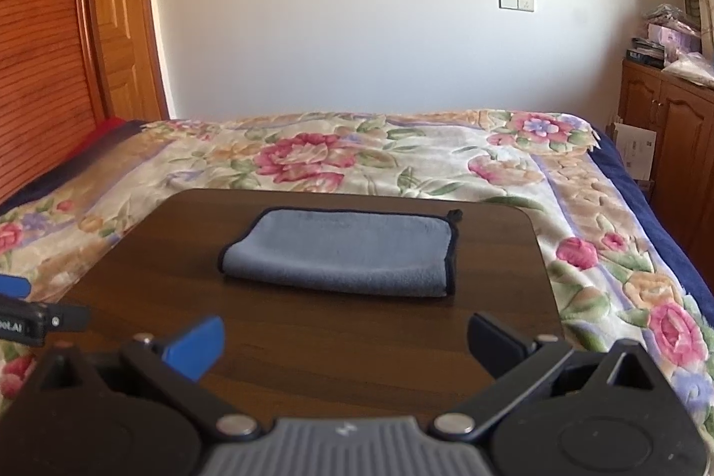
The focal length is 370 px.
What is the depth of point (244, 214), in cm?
59.6
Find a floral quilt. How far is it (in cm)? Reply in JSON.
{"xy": [615, 289], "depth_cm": 39.2}
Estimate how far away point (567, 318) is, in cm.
35.9
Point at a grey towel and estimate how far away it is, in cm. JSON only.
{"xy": [375, 253], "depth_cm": 46.6}
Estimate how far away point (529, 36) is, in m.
1.368
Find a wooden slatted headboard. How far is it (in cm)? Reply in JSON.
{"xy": [44, 88], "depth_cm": 71.8}
